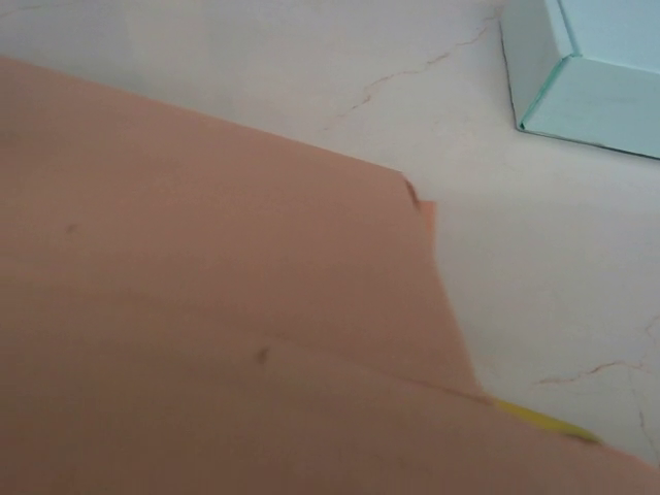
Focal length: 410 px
the surface at <150, 29> z distance from camera: 215 mm
the surface at <244, 200> distance from lens: 163 mm
depth at the surface at <453, 183>: 185 mm
the surface at <573, 109> to the surface at <453, 183> dist: 69 mm
sensor-to-surface at <592, 270> distance: 169 mm
greater camera distance (the surface at <46, 158>, the surface at <573, 109>): the surface at <573, 109>
depth to the surface at <403, 121>: 201 mm
